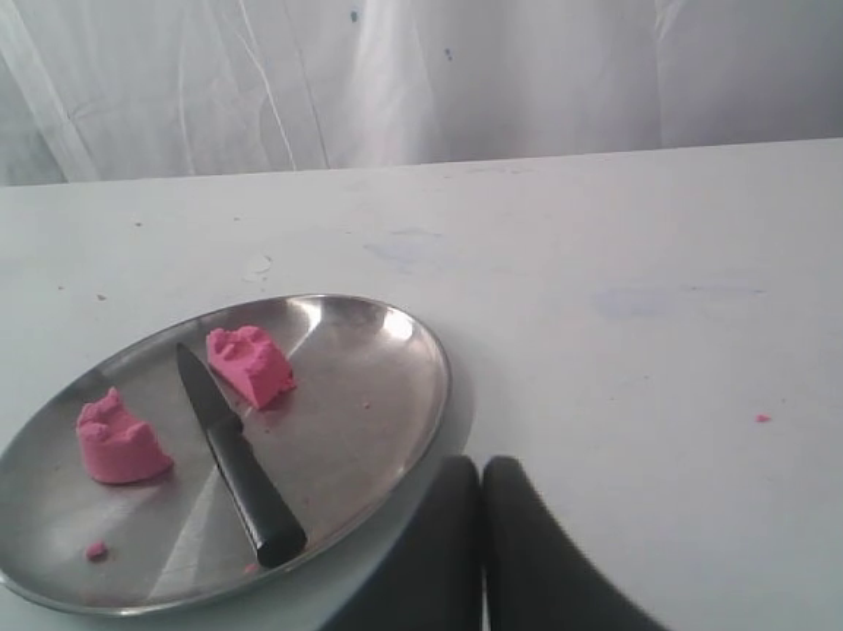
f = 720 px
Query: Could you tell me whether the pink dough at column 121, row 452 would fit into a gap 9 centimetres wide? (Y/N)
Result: Y
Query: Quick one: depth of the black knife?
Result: 31.0 centimetres
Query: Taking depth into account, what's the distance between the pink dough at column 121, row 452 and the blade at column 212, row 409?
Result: 5.0 centimetres
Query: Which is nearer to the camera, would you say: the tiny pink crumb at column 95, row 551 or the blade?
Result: the tiny pink crumb
